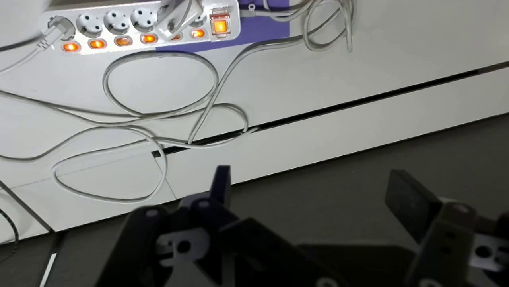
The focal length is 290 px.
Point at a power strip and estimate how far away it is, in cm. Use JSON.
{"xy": [119, 26], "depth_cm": 48.7}
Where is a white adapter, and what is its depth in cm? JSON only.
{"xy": [170, 18], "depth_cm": 40.9}
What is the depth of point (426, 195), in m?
0.128
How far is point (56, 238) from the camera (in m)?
0.800
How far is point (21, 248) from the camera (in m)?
0.793
